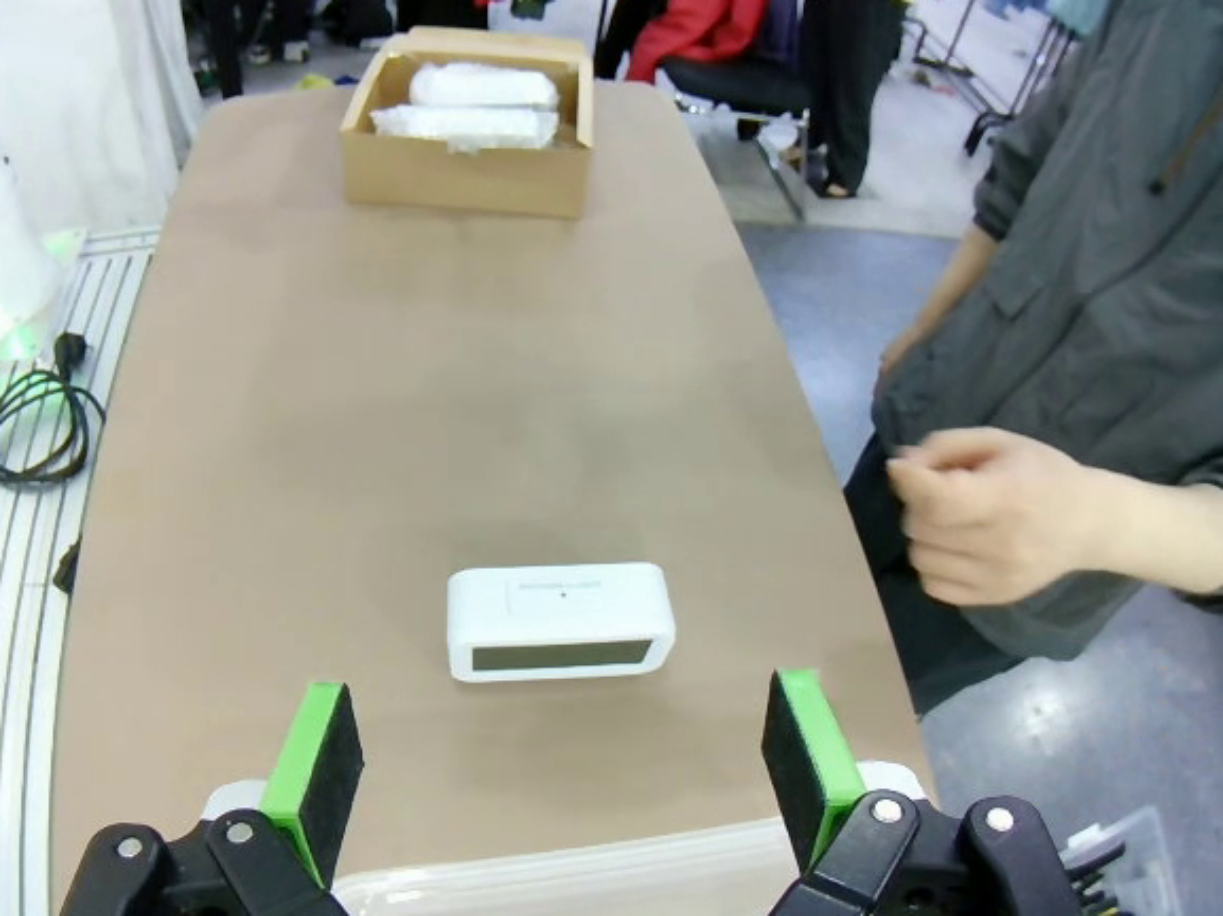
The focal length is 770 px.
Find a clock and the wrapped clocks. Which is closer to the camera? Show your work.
Clock: at (562, 624), depth ≈ 44.0 cm
Wrapped clocks: at (482, 100), depth ≈ 74.1 cm
Comparison: 44.0 < 74.1
Answer: clock
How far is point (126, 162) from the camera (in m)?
1.653
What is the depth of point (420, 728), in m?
0.467
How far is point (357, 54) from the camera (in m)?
2.580
